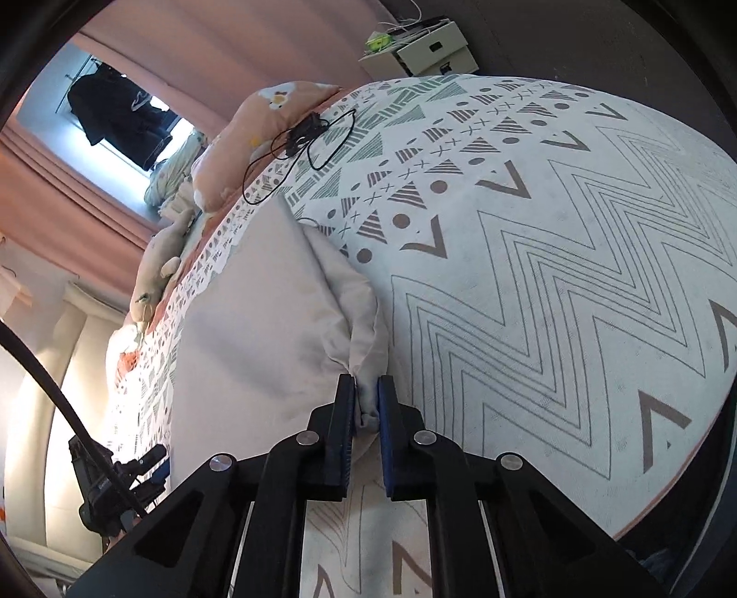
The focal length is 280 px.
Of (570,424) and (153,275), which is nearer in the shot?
(570,424)

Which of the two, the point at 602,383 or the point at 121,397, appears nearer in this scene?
the point at 602,383

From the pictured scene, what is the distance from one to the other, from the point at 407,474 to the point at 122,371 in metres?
1.534

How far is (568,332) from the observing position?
0.151m

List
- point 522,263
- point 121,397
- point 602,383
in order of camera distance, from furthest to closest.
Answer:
1. point 121,397
2. point 522,263
3. point 602,383

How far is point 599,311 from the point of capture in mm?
143

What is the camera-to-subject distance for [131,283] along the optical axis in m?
1.510

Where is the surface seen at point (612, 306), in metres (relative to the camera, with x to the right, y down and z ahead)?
(0.150, 0.002, 0.138)

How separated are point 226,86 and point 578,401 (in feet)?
6.090

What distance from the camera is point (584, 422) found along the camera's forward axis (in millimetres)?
121

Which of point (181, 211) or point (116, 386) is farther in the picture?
point (181, 211)

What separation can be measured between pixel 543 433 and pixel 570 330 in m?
0.064

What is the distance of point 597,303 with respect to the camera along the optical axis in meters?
0.146

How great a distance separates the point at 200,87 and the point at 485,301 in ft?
5.900

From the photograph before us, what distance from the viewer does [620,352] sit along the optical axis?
12.4 cm

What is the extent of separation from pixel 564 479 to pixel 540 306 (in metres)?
0.108

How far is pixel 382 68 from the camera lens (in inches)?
45.13

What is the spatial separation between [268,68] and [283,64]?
0.279 feet

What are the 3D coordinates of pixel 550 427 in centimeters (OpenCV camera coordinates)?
(10.1, 7.0, 13.2)

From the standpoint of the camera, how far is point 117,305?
150.6 centimetres

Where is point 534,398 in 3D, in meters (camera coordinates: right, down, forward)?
(0.096, 0.056, 0.145)

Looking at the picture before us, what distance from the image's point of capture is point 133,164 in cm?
142.1

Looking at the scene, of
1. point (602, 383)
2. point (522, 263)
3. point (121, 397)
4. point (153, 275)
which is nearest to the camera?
point (602, 383)
